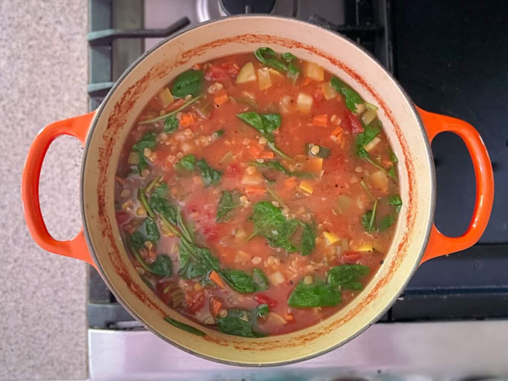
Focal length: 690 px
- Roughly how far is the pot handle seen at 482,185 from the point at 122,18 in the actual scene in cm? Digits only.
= 30.9
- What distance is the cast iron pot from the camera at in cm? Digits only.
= 54.3
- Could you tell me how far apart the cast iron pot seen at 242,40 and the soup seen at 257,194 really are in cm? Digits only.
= 12.3
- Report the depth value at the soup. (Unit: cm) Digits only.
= 55.6
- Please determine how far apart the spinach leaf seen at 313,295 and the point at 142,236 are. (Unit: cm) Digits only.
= 14.7
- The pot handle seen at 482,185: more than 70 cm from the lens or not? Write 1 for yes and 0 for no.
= 0
